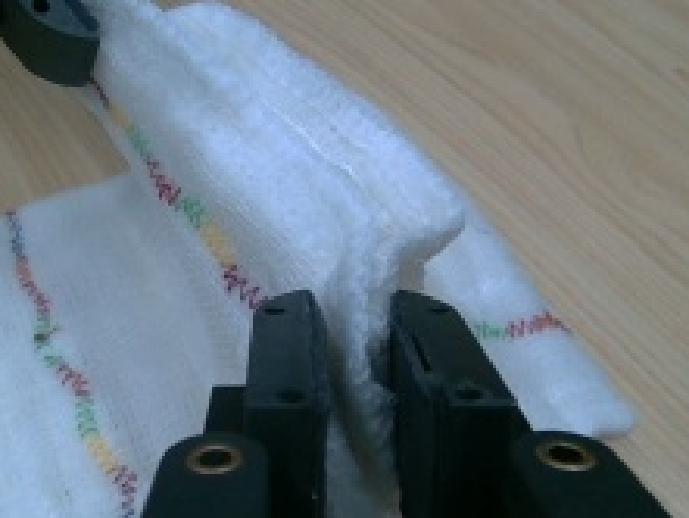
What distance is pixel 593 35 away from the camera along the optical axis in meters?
0.295

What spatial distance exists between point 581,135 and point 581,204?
0.117 feet

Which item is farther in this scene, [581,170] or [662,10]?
[662,10]

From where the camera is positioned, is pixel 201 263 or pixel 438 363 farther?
pixel 201 263

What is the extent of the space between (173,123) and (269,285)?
0.121 ft

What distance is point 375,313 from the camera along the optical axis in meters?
0.092

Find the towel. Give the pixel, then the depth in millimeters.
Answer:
[260, 160], 105 millimeters

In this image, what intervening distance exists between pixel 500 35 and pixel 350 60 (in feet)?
0.217

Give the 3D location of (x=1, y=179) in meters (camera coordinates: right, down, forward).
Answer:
(-0.113, -0.026, 0.216)

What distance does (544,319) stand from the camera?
186 millimetres

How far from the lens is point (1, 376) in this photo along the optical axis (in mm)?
164

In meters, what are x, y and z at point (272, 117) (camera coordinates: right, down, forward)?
(-0.012, -0.023, 0.111)

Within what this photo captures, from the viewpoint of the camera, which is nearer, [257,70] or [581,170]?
[257,70]

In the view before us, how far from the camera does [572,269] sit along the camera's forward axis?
213 mm

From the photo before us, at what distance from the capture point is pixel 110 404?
164 millimetres

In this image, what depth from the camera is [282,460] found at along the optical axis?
0.069m

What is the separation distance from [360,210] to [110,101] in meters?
0.067

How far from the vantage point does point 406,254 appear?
0.317ft
